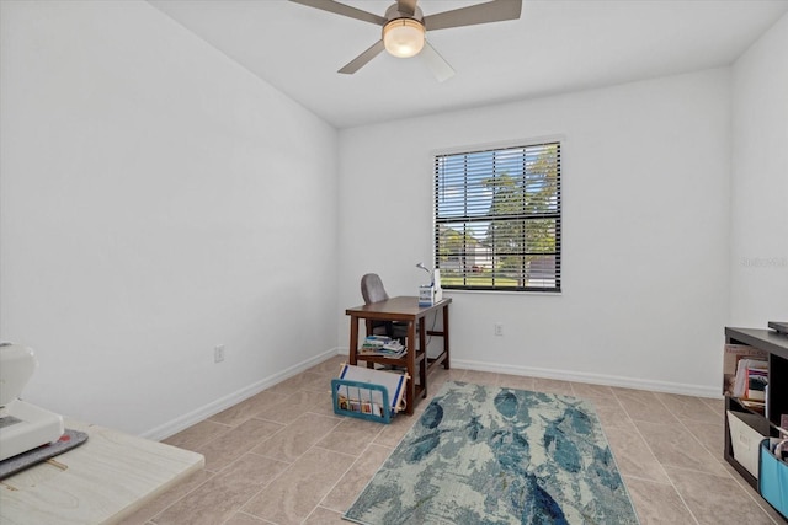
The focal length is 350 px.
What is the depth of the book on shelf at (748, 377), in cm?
182.5
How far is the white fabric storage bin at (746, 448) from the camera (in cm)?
176.2
